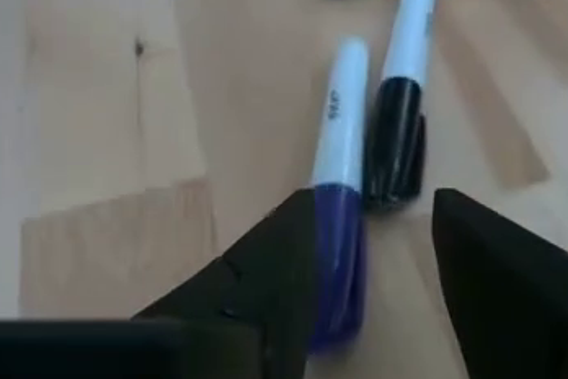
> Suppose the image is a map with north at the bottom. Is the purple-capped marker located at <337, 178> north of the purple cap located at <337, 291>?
no
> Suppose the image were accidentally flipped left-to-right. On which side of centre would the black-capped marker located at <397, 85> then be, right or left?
left
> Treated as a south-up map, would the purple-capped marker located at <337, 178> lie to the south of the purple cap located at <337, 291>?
yes
